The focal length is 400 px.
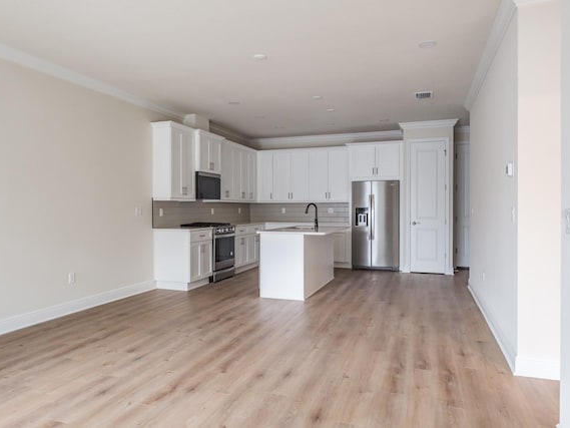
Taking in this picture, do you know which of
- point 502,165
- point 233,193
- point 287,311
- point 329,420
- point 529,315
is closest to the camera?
point 329,420

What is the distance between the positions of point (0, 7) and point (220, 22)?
169 centimetres

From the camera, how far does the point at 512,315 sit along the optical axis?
310 cm

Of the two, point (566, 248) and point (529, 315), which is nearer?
point (566, 248)

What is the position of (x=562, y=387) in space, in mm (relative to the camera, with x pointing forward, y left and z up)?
(1986, -1355, -847)

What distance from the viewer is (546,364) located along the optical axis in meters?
2.86

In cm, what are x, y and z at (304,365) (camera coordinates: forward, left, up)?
(309, -15, -116)

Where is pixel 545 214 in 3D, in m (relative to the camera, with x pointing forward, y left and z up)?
(2.85, -1.83, 0.00)

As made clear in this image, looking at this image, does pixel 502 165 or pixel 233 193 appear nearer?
pixel 502 165

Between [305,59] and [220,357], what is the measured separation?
3054 mm

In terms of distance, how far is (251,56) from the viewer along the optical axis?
415 centimetres

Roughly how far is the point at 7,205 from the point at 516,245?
14.8 feet

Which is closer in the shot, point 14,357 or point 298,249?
point 14,357

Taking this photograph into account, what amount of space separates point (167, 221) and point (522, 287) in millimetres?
4866

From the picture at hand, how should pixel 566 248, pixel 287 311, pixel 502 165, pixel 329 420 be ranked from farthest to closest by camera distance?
pixel 287 311 > pixel 502 165 > pixel 329 420 > pixel 566 248

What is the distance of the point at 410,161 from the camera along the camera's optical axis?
7355mm

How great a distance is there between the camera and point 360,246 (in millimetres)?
7736

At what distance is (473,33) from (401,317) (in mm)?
2913

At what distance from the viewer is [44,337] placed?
3741mm

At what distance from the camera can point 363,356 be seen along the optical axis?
10.8 feet

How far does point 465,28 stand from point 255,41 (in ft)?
6.15

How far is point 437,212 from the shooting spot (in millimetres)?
7226

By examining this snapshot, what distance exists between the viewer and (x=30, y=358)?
10.6 feet
